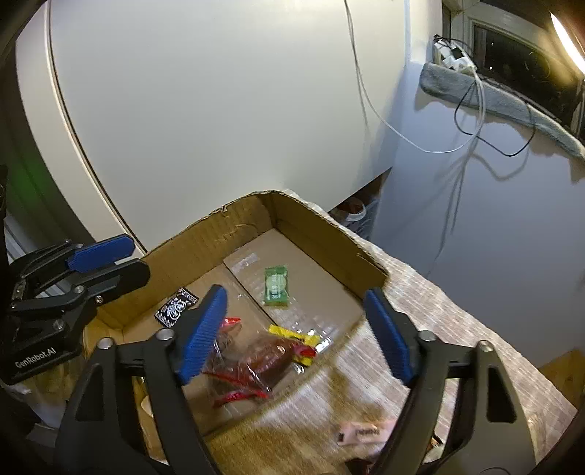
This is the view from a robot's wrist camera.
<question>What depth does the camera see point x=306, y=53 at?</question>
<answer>~9 in</answer>
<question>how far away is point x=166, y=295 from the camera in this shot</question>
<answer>~9 in</answer>
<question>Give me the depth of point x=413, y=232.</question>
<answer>~26 in</answer>
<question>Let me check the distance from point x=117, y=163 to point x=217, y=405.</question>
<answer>~10 in</answer>
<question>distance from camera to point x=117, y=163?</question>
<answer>~7 in</answer>
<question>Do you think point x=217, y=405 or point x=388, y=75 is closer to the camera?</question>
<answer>Point x=217, y=405</answer>
